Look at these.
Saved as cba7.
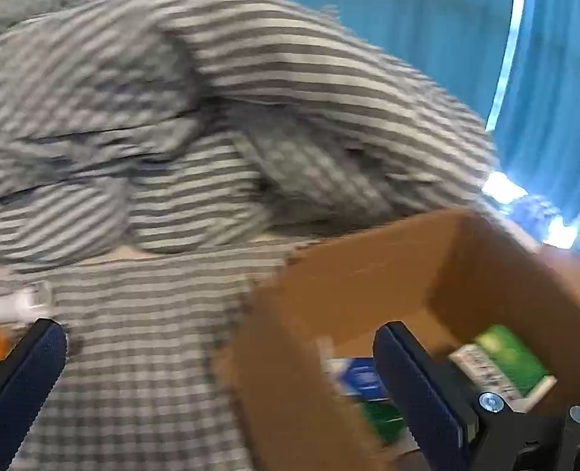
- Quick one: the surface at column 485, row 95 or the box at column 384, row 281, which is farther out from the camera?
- The surface at column 485, row 95
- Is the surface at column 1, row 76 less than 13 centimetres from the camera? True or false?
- False
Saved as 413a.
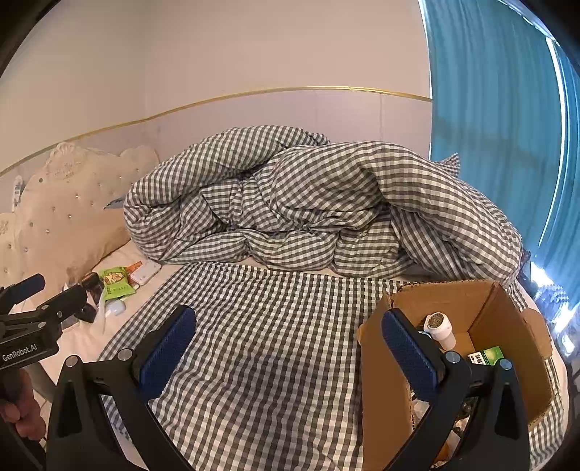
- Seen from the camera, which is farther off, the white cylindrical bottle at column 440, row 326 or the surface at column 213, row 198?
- The surface at column 213, row 198
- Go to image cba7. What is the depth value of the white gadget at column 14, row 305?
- 33.3 centimetres
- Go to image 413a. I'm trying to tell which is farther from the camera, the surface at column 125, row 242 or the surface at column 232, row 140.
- The surface at column 125, row 242
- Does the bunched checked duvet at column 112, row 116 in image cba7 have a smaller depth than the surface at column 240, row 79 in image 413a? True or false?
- True
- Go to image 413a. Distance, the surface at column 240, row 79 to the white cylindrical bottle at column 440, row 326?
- 156.0 centimetres
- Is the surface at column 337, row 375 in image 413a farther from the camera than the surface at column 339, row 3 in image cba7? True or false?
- False
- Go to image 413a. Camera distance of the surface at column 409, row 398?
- 17.0 centimetres
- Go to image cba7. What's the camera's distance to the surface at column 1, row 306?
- 32.9 centimetres
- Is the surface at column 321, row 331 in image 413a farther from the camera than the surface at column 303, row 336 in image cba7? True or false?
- True
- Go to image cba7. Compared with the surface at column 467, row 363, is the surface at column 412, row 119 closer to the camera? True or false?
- False
